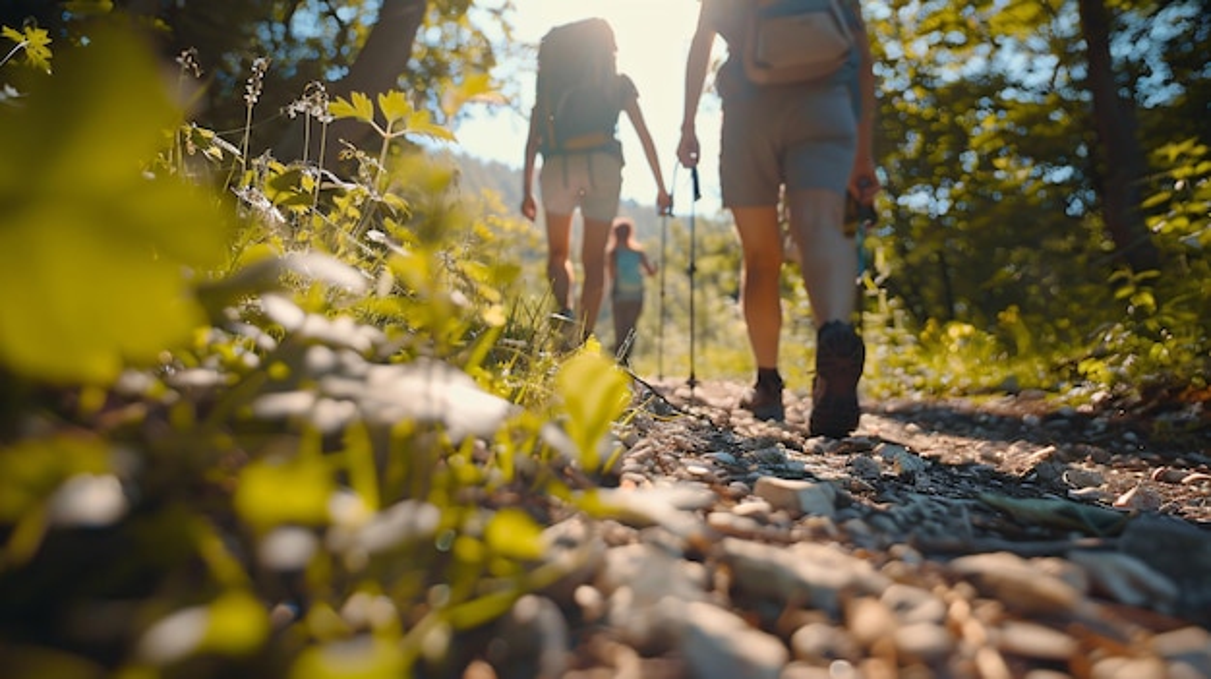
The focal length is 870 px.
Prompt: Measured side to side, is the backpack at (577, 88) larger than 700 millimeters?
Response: Nope

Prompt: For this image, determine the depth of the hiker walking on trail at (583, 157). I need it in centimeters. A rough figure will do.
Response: About 386 centimeters

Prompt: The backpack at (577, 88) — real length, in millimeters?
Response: About 595 millimeters

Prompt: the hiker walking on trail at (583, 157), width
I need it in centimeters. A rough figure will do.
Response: About 59 centimeters

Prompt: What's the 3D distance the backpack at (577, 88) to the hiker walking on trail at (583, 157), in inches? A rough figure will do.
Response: About 12 inches

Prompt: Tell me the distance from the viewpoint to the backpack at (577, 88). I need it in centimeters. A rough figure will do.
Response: About 388 centimeters

